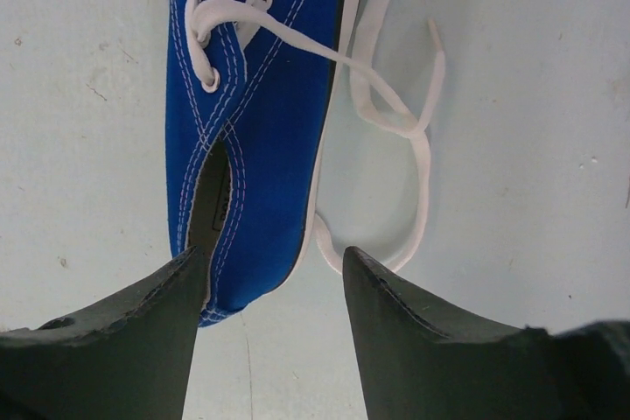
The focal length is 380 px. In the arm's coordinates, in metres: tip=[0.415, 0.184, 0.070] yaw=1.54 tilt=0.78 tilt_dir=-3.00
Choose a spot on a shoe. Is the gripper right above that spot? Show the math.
Shoe: at (254, 56)
Where the gripper would land: (279, 247)
Offset right in the image ≈ -0.008 m
Offset up in the image ≈ 0.079 m
Image right, in the arm's axes = (cos(yaw), sin(yaw)) = (cos(1.54), sin(1.54)) = (0.031, 1.000)
Image up, in the arm's axes = (-sin(yaw), cos(yaw)) = (-1.000, 0.031)
Move = offset right × image right + offset up × image up = -0.008 × (0.031, 1.000) + 0.079 × (-1.000, 0.031) = (-0.079, -0.006) m
New position = tip + move = (0.415, 0.184) + (-0.079, -0.006) = (0.336, 0.178) m
Length of the move = √((-0.079)² + (-0.006)²) = 0.079 m
Lined up (within 0.02 m)? 0.079 ≥ 0.02, so no
